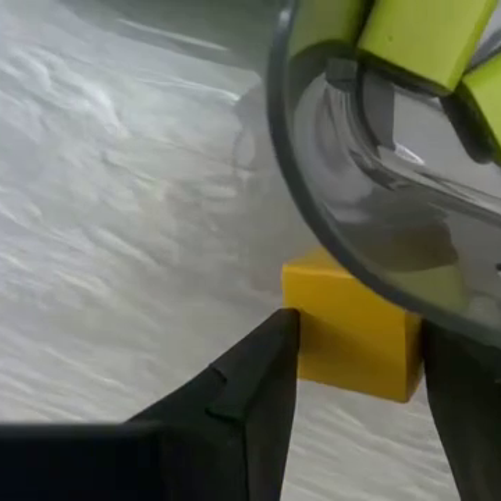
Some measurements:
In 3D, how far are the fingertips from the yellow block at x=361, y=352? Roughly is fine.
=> 1 centimetre
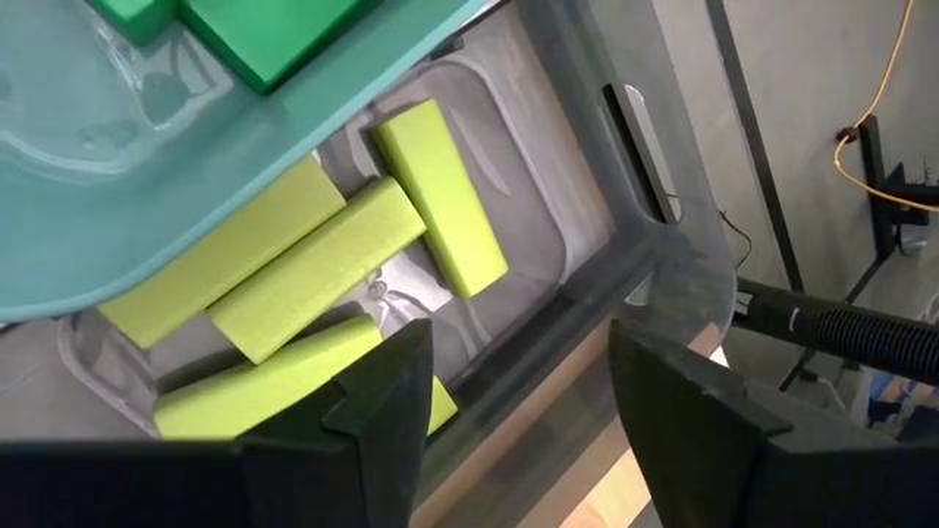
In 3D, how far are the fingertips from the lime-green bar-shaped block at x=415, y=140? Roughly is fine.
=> 10 centimetres
